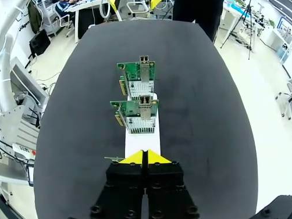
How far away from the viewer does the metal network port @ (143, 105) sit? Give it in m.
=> 0.158 m.
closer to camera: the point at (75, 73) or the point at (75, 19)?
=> Closer: the point at (75, 73)
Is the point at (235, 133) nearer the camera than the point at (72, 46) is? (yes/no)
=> Yes
